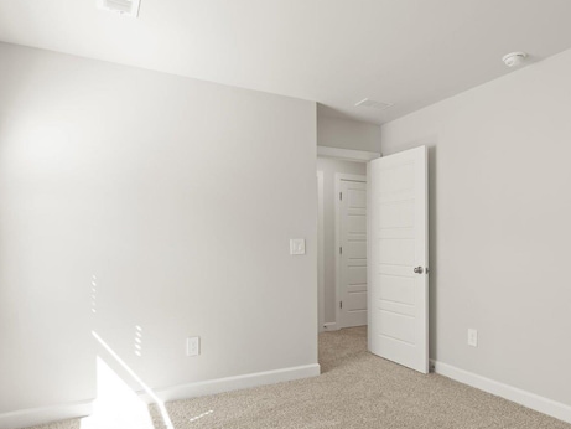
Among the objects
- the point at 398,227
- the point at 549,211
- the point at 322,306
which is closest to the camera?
the point at 549,211

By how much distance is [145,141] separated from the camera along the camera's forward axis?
3.06m

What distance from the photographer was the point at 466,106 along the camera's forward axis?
3468 millimetres

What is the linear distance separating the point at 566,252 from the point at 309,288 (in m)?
1.94

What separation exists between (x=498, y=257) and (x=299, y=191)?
1.68 m

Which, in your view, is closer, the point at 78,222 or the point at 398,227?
the point at 78,222

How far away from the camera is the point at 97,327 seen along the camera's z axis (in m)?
2.81

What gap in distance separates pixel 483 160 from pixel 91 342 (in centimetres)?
321

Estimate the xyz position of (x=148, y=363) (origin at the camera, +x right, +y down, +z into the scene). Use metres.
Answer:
(-0.99, 1.08, 2.95)

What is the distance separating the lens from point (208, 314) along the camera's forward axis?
3182mm

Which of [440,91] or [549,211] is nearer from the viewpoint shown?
[549,211]

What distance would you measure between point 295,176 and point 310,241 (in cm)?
58

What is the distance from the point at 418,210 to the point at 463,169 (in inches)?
20.1

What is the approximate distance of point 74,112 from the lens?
287 centimetres

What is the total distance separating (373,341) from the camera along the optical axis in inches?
167

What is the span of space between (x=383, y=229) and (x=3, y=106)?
3.22m

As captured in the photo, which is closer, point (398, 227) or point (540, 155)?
point (540, 155)

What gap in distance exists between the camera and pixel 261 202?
11.4ft

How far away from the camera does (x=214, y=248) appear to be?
10.6 ft

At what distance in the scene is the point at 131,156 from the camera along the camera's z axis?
3003mm

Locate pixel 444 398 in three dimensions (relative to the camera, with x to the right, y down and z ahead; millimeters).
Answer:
(1177, 1365, 2975)

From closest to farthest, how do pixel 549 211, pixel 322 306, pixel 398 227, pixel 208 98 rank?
pixel 549 211 → pixel 208 98 → pixel 398 227 → pixel 322 306

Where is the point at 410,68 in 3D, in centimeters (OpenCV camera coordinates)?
(91, -105, 307)
